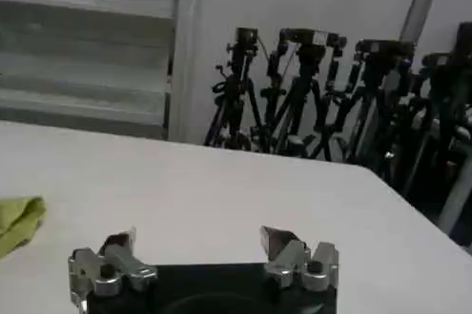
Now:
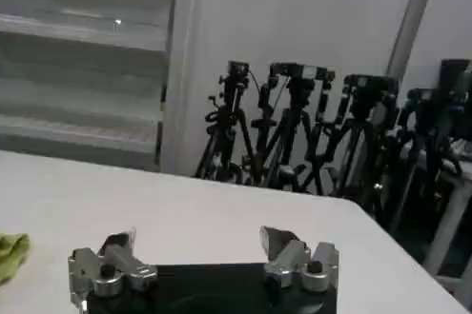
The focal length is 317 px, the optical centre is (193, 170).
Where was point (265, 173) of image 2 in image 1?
[274, 144]
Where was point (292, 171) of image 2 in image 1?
[301, 142]
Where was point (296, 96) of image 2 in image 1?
[305, 64]
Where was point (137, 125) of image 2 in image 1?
[144, 97]
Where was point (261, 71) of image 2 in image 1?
[271, 38]
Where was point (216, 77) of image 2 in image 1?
[224, 45]
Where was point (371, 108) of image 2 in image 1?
[384, 76]
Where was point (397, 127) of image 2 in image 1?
[410, 94]
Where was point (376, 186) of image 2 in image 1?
[387, 155]
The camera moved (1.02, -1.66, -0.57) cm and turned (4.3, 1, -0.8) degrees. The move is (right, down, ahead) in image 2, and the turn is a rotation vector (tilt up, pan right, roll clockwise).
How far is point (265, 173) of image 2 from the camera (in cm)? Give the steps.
In image 1: (274, 144)
Lens distortion: small
Corrected for the turn = (274, 144) rotated by (-4.3, -1, 0.8) degrees = (268, 169)
Disparity in y = 169 - 173 = -4 px, too small to triangulate
Depth ≈ 131.9 cm
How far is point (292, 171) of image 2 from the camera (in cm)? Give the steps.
In image 1: (301, 142)
Lens distortion: small
Corrected for the turn = (301, 142) rotated by (-4.3, -1, 0.8) degrees = (295, 167)
Disparity in y = 167 - 171 = -4 px, too small to triangulate
Depth ≈ 136.9 cm
